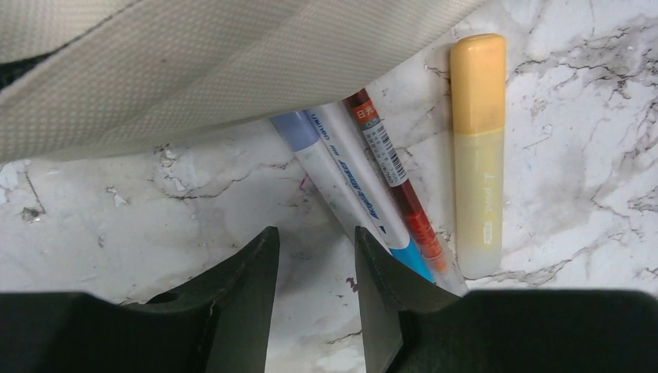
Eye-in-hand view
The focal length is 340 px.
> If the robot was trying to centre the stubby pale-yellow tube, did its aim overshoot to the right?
No
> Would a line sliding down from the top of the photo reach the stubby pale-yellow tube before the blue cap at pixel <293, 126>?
Yes
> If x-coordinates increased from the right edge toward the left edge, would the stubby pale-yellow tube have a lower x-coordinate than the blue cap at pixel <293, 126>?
Yes
